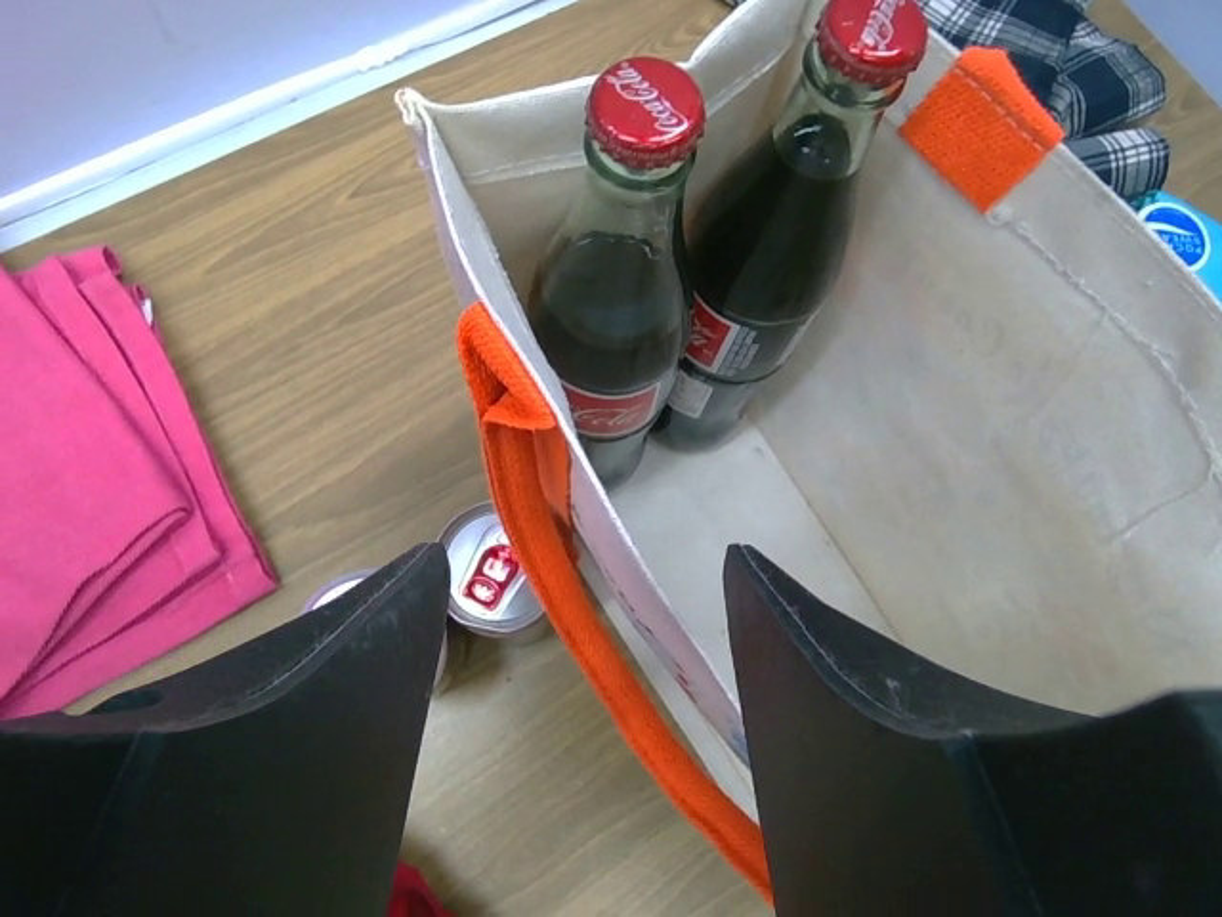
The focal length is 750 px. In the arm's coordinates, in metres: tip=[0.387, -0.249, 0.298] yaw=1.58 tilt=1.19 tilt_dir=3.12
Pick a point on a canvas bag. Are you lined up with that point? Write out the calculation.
Canvas bag: pixel (1041, 402)
Going straight down, the gripper lands at: (565, 632)
Error right in the image: about 0.169 m
Error up in the image: about 0.077 m
Image right, in the arm's axes = (cos(yaw), sin(yaw)) = (cos(1.58), sin(1.58)) = (-0.009, 1.000)
Image up, in the arm's axes = (-sin(yaw), cos(yaw)) = (-1.000, -0.009)
Move = error right * image right + error up * image up = 0.169 * (-0.009, 1.000) + 0.077 * (-1.000, -0.009) = (-0.079, 0.168) m
Goal = tip + move = (0.387, -0.249) + (-0.079, 0.168) = (0.308, -0.081) m
Distance to move = sqrt((-0.079)^2 + 0.168^2) = 0.186 m
Lined up (within 0.02 m)? 0.186 >= 0.02, so no
